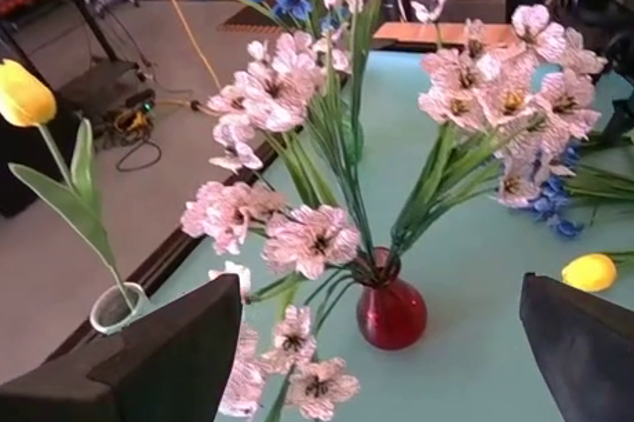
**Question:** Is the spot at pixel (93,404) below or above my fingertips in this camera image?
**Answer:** Below

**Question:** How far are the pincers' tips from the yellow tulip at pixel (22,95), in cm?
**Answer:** 32.2 cm

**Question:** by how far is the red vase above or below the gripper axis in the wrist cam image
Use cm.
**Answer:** 16.3 cm down

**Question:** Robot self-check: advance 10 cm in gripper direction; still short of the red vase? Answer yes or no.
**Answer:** Yes

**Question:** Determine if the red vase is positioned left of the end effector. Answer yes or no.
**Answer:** No

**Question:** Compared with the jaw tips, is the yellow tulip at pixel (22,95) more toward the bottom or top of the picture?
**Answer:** Top

